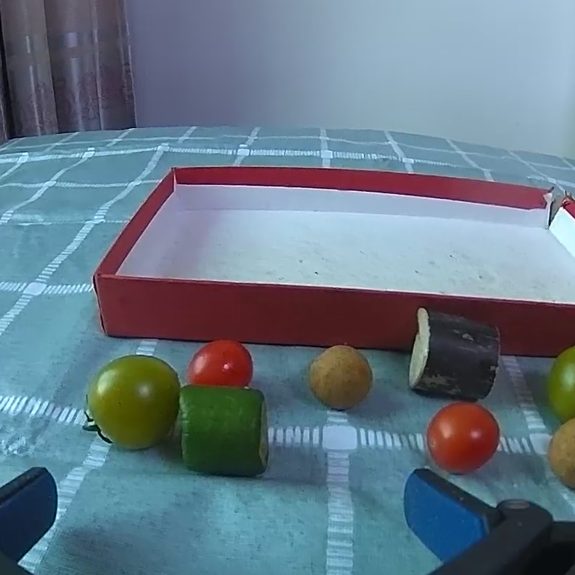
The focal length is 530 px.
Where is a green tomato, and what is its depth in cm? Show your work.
Position in the image: (134, 396)
Edges: (128, 448), (136, 354)
Apparent span = sqrt((136 - 128)**2 + (448 - 354)**2) = 94 px
True span ~ 3.5 cm
Distance from the camera = focal length * true span / apparent span = 530 * 3.5 / 94 = 19.7 cm
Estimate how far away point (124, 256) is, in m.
0.286
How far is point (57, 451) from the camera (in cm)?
19.5
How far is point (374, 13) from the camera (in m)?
0.988
